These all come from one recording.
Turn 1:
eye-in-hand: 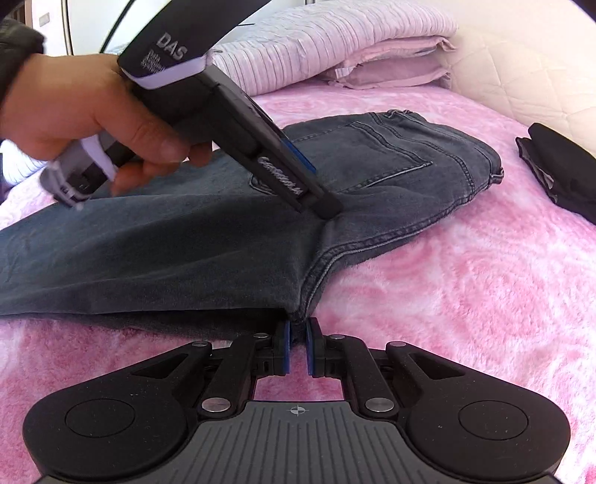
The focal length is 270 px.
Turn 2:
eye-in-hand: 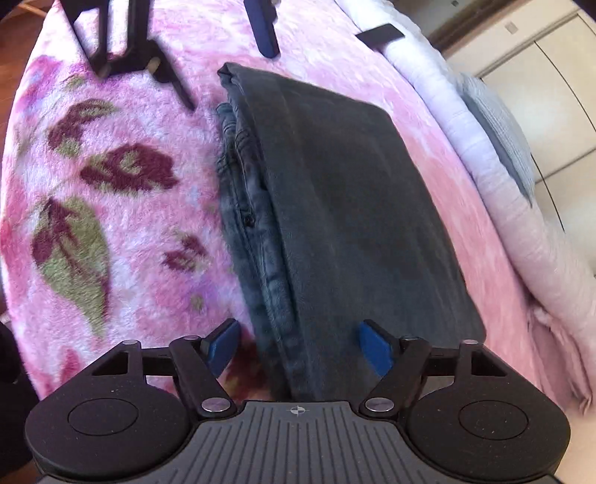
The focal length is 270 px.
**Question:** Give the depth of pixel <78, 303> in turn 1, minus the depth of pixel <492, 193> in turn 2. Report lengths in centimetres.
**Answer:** -39.6 cm

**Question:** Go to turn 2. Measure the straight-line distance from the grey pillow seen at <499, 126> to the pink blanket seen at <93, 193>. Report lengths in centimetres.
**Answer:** Around 85.2 cm

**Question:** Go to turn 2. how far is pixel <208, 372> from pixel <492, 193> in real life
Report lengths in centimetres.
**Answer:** Around 72.6 cm

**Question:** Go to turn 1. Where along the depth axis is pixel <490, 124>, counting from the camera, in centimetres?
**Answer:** Around 43.9 cm

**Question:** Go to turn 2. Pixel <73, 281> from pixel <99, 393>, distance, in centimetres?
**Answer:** Around 9.1 cm

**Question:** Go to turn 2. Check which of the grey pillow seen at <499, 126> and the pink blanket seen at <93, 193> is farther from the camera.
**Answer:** The grey pillow

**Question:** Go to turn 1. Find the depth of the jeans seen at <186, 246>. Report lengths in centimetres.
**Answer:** Around 15.8 cm

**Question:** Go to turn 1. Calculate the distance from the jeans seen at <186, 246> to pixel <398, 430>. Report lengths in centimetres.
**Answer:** Around 14.7 cm

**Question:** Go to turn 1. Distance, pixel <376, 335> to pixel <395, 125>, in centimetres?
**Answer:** Around 24.4 cm

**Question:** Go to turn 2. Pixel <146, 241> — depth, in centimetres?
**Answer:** Around 13.9 cm

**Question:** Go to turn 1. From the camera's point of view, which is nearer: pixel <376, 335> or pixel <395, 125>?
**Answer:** Pixel <376, 335>

